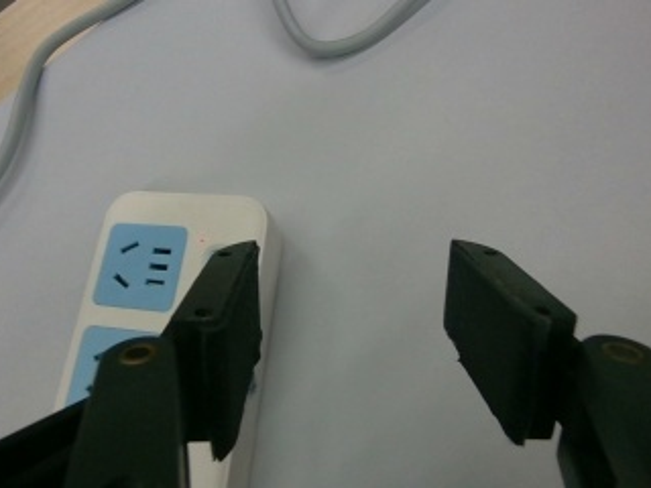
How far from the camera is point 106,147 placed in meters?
0.232

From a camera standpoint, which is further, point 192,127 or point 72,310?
point 192,127

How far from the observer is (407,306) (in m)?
0.183

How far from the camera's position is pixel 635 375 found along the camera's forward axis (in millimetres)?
63

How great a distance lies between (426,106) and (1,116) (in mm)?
239

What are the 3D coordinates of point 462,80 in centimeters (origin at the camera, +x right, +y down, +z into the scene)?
(6.7, -8.0, 21.5)

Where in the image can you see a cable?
[21, 112]

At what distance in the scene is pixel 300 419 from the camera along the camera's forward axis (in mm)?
175

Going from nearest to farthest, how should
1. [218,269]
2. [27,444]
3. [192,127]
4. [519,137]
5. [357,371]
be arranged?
[27,444] → [218,269] → [357,371] → [519,137] → [192,127]

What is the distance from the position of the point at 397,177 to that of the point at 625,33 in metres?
0.137

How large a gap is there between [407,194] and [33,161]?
0.200m

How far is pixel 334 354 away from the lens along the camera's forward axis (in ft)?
0.594

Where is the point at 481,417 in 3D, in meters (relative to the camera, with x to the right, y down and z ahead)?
(0.059, 0.065, 0.166)

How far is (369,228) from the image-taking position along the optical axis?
7.74 inches

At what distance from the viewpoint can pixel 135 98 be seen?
0.788ft

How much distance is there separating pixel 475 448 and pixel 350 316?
0.067 metres

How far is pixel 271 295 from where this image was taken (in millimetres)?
185

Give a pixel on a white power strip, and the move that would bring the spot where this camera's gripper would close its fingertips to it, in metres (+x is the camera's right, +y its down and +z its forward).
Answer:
(143, 295), offset (-0.078, 0.012, 0.056)

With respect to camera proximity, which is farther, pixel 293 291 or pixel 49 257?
pixel 49 257
